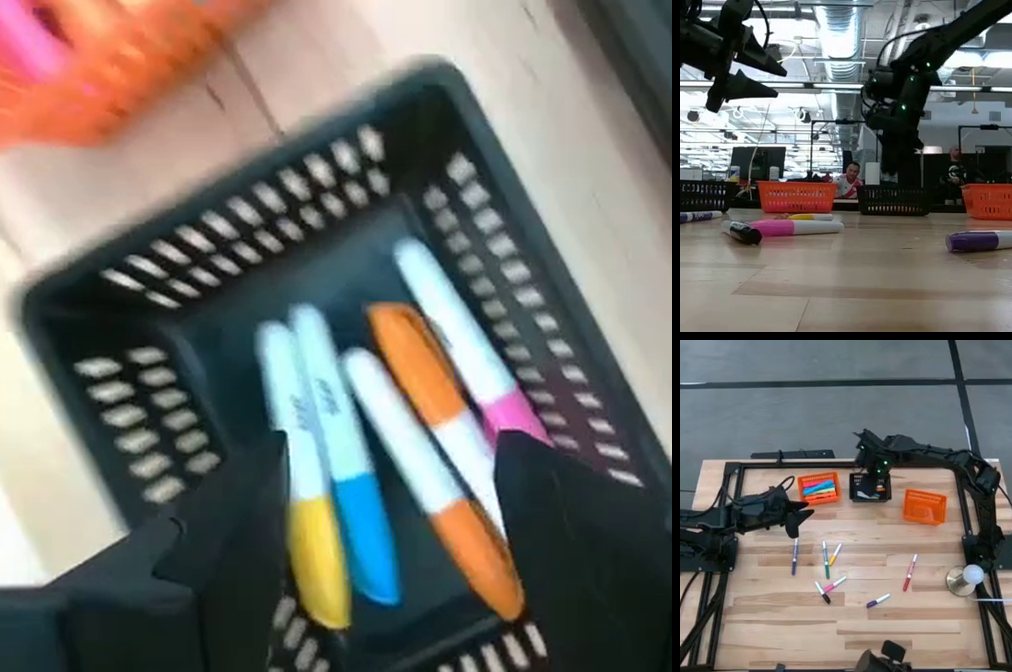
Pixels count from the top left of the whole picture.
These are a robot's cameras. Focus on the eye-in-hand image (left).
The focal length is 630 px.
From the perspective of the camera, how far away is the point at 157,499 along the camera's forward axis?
0.488ft

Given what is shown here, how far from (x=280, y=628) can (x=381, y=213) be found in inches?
4.63

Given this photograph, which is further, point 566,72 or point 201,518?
point 566,72

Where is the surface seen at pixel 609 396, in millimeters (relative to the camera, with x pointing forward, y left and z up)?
(139, -61, -13)

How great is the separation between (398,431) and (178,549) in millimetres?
116

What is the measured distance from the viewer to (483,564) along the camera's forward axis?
17.4 centimetres

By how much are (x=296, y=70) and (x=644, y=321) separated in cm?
12.8

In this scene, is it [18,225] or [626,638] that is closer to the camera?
[626,638]

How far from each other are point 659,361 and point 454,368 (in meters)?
0.062

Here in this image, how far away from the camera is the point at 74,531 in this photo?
7.65 inches

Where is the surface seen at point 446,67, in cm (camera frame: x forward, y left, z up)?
(13.3, -2.4, 5.7)

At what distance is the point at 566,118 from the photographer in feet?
0.608

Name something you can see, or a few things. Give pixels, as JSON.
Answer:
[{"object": "black mesh basket", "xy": [117, 310]}]

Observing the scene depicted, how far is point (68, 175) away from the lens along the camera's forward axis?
19.3 cm

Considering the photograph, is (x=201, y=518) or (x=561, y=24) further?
(x=561, y=24)

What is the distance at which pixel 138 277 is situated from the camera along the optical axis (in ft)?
0.505

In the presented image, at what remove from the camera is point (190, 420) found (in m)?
0.179

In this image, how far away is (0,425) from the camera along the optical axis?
7.69 inches
